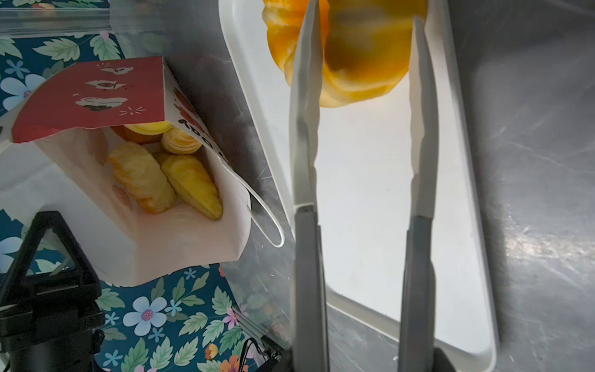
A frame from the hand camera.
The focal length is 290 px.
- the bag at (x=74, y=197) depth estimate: 35.9 centimetres
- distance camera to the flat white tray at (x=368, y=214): 22.8 centimetres
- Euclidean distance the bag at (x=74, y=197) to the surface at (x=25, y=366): 14.6 centimetres
